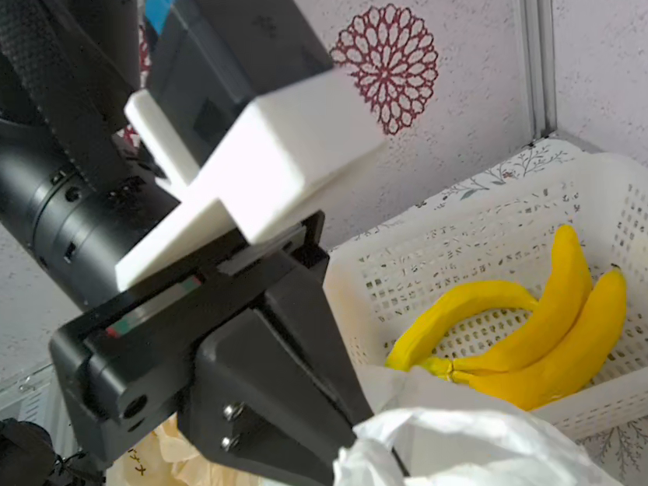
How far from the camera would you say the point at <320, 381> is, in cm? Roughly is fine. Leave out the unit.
16
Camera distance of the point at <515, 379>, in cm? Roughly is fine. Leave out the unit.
43
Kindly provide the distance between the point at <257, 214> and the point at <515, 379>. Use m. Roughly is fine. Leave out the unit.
0.38
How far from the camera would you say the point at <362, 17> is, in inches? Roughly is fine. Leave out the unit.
28
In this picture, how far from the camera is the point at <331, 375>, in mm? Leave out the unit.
159
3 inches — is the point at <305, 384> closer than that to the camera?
No.
